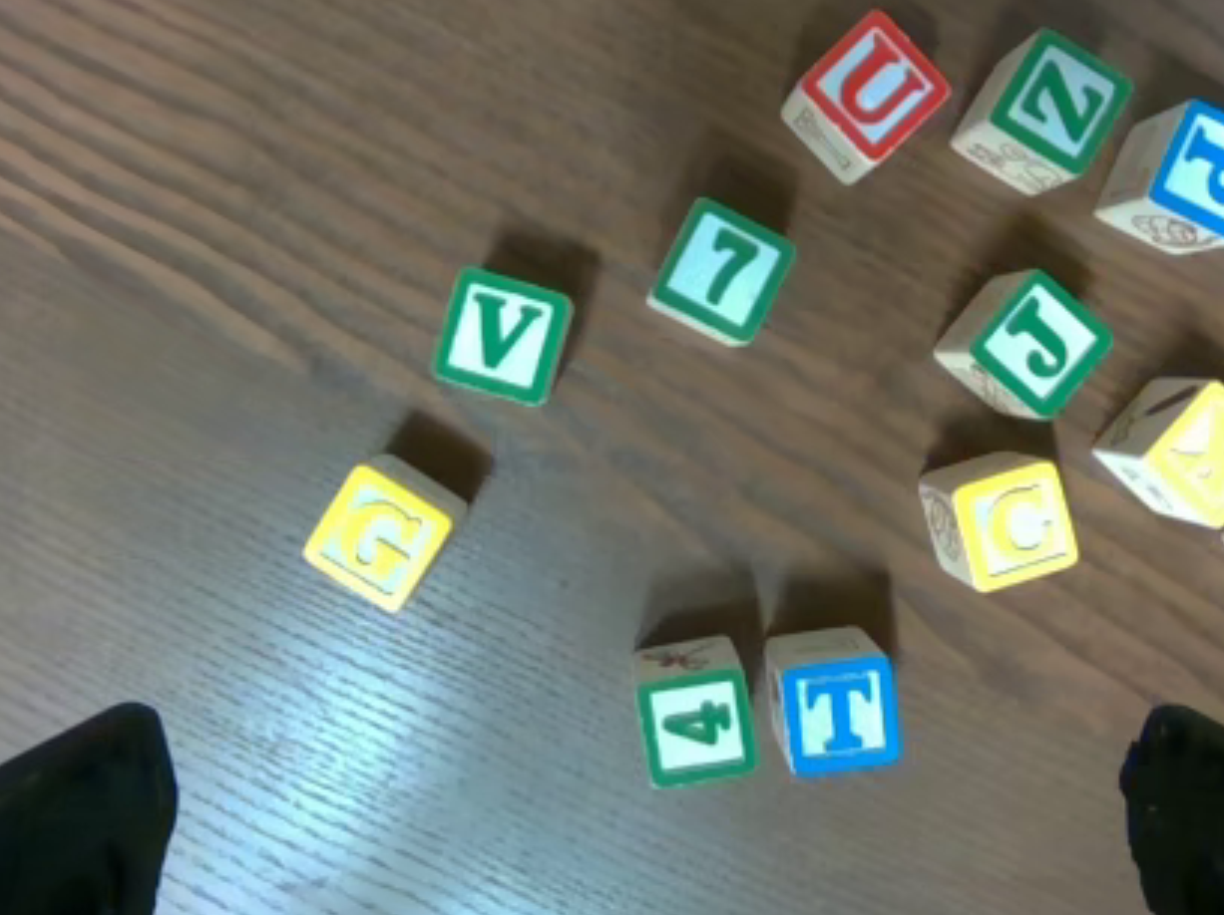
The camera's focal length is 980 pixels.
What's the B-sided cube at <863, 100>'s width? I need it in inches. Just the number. 1.5
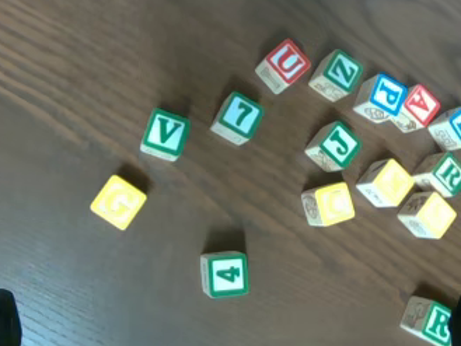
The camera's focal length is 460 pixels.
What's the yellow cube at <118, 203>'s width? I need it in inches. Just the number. 1.2
